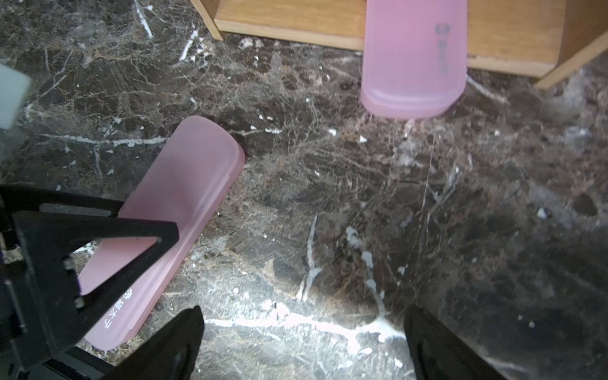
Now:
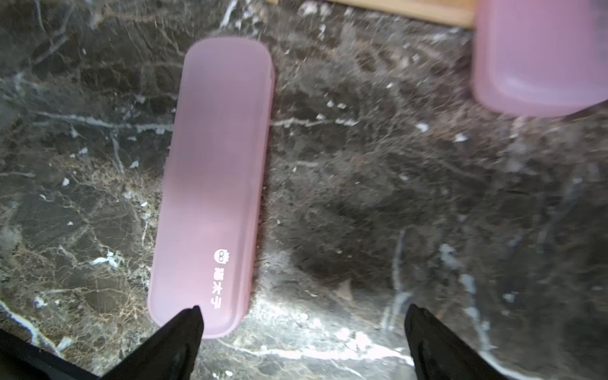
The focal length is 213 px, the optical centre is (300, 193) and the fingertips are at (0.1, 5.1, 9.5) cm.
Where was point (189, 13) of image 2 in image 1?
[157, 51]
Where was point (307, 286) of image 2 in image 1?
[239, 265]
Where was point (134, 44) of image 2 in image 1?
[114, 77]
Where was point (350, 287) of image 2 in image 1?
[272, 265]
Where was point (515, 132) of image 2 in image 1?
[407, 132]
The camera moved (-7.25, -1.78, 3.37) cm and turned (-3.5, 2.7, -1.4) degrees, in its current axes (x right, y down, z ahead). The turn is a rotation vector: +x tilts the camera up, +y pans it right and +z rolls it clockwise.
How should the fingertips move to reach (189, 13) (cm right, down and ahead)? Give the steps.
Match in image 1: (157, 51)
Lens distortion: small
Corrected for the turn = (157, 51) rotated by (3.5, -2.7, 1.4) degrees = (139, 22)
Parallax in x = 139 − 189 = -50 px
Pixels from centre = 139 − 300 = -161 px
Depth = (focal length × move right − pixels from centre × move ahead) ÷ parallax = (213 × (-7.25) − (-161) × 3.37) ÷ (-50) = (-1544.25 − (-542.57)) ÷ (-50) = -1001.68 ÷ (-50) = 20.0 cm
Right of the camera ≈ -10.5 cm
Down from the camera ≈ -15.8 cm
Offset = (right, down, depth) − fingertips = (-10.5, -15.8, 20.0) − (0.1, 5.1, 9.5) = (-10.6, -20.9, 10.5) cm
Between the fingers? no
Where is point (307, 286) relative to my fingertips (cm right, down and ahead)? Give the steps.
Match in image 1: (239, 265)
Lens distortion: small
Corrected for the turn = (239, 265) rotated by (3.5, -2.7, 1.4) degrees = (228, 250)
Parallax in x = 228 − 307 = -79 px
Pixels from centre = 228 − 300 = -72 px
Depth = (focal length × move right − pixels from centre × move ahead) ÷ parallax = (213 × (-7.25) − (-72) × 3.37) ÷ (-79) = (-1544.25 − (-242.64)) ÷ (-79) = -1301.61 ÷ (-79) = 16.5 cm
Right of the camera ≈ 0.5 cm
Down from the camera ≈ 6.7 cm
Offset = (right, down, depth) − fingertips = (0.5, 6.7, 16.5) − (0.1, 5.1, 9.5) = (0.4, 1.6, 7.0) cm
Between the fingers? no
